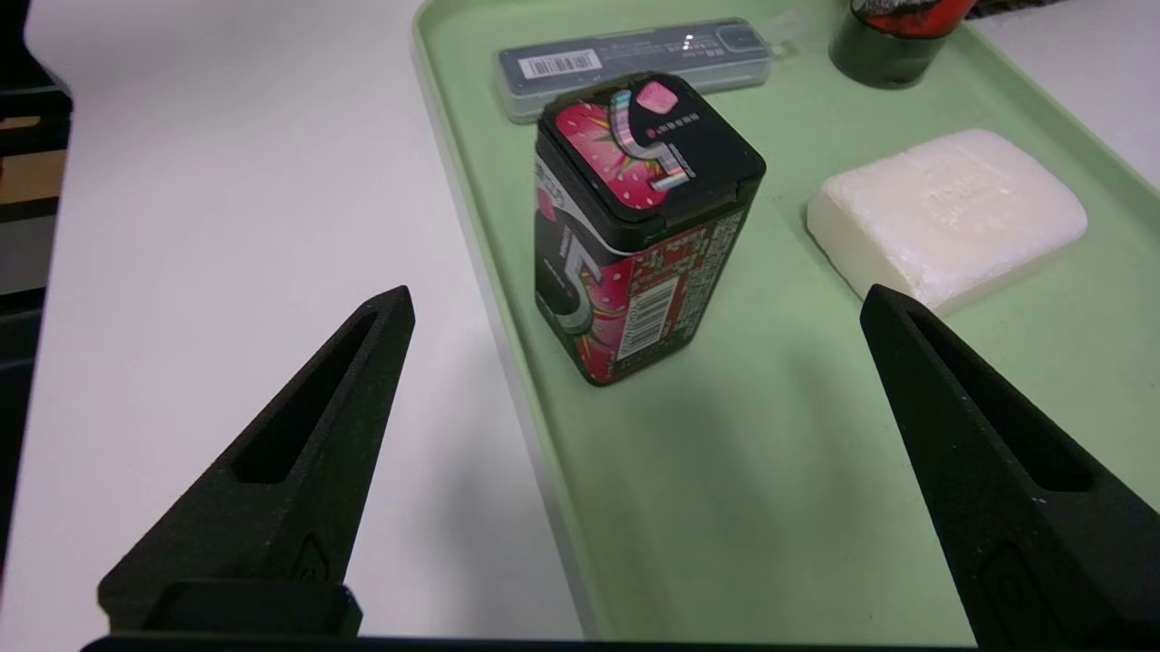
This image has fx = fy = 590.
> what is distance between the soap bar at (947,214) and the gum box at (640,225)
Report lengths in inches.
My estimate is 5.8 inches.
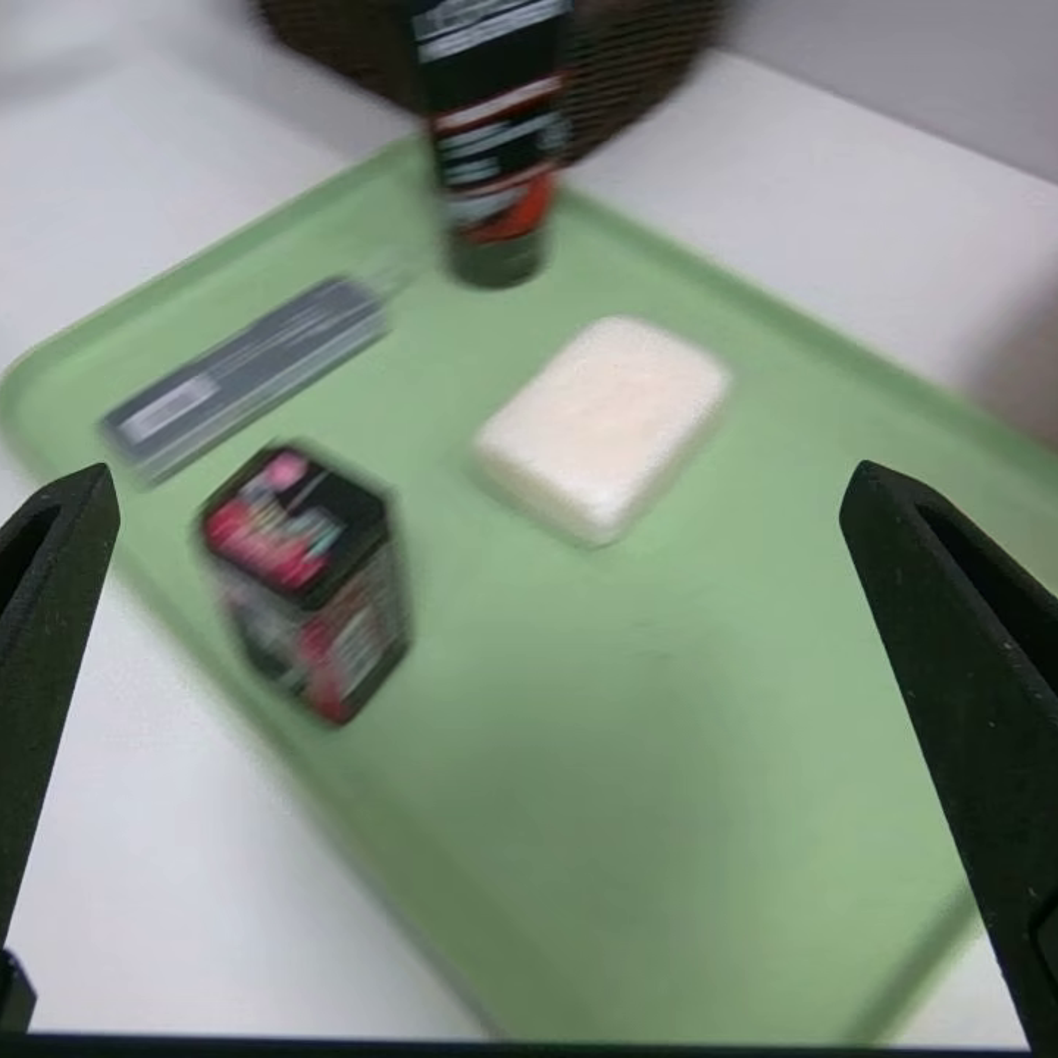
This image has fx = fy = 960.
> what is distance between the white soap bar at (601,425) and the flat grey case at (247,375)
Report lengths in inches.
My estimate is 5.5 inches.
